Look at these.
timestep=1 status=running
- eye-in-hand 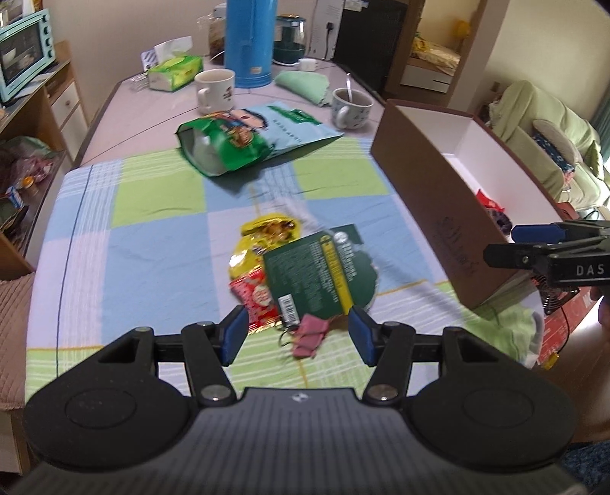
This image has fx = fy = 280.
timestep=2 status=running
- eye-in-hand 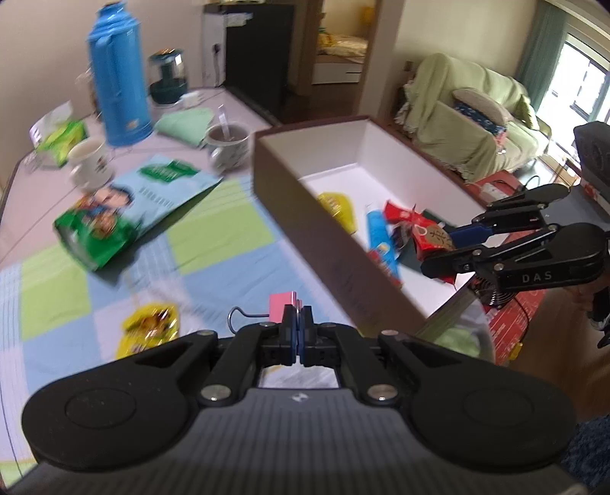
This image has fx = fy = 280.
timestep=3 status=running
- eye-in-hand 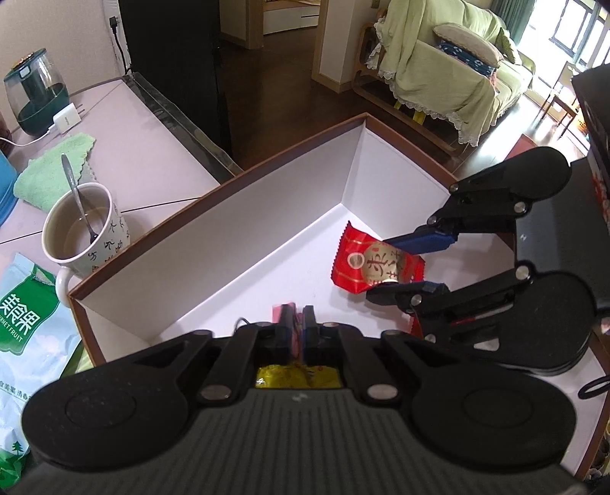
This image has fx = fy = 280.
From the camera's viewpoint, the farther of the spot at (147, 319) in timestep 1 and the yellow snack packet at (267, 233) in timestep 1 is the yellow snack packet at (267, 233) in timestep 1.
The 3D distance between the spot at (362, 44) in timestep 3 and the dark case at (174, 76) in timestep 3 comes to 134 cm.
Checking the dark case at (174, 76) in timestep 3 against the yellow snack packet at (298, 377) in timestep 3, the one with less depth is the yellow snack packet.
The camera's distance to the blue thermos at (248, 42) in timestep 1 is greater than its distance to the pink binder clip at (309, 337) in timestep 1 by 26 cm.
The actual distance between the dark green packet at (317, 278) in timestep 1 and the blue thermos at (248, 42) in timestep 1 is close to 58 cm.
